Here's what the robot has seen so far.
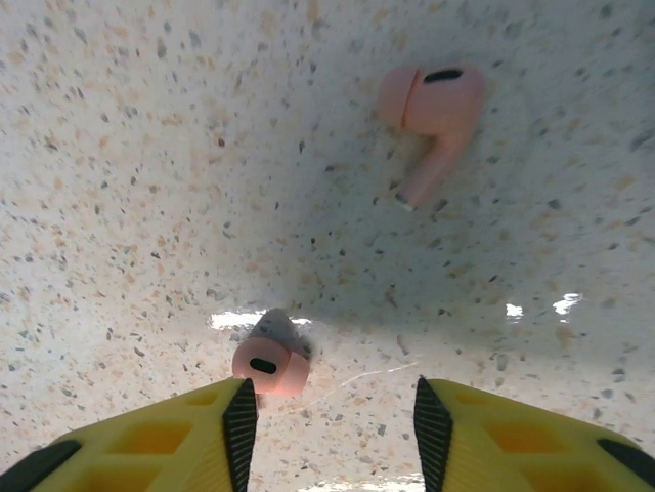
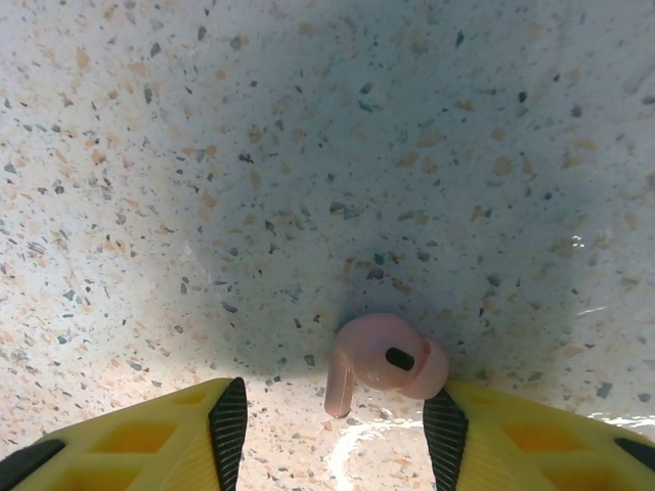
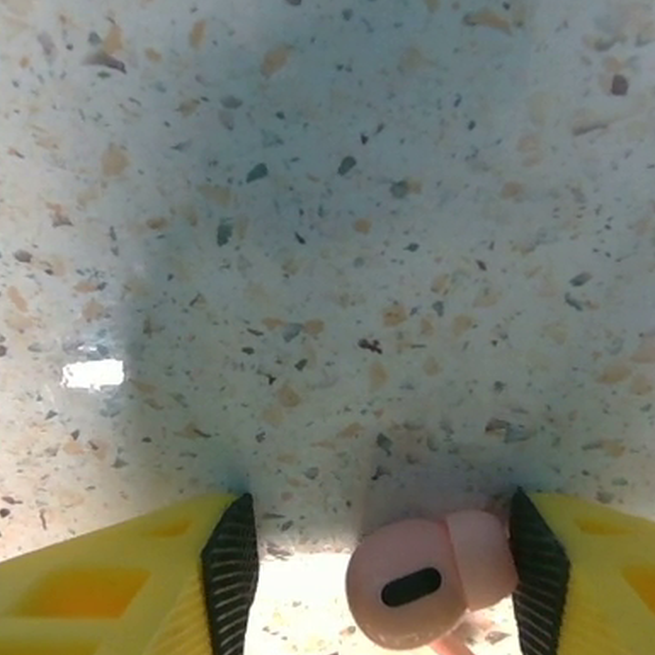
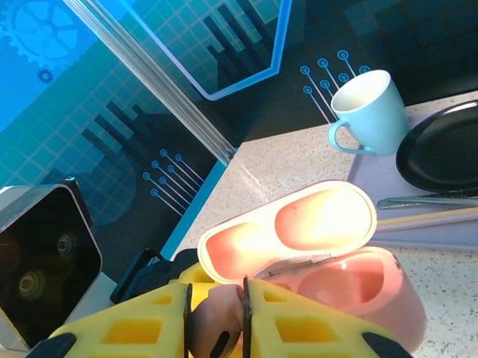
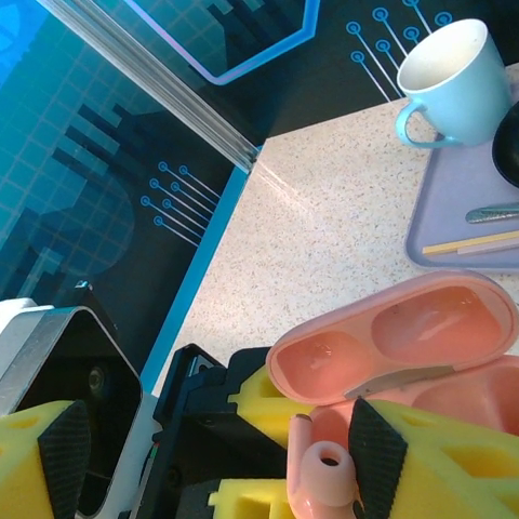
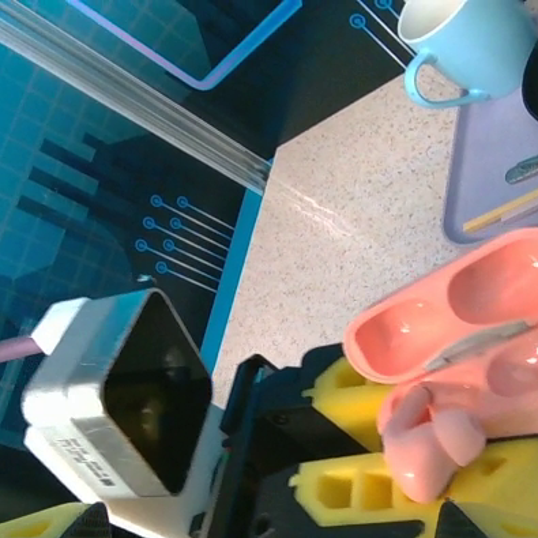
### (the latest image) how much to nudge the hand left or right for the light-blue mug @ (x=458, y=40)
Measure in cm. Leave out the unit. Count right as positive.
15.1

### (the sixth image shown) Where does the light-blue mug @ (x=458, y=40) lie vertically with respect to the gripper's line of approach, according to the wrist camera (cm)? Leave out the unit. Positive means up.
9.5

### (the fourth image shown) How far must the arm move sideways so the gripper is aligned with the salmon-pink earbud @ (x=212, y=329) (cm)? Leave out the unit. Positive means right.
-0.1

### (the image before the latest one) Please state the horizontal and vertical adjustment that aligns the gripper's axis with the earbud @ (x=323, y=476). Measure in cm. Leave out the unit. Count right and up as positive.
[2.3, -0.9]

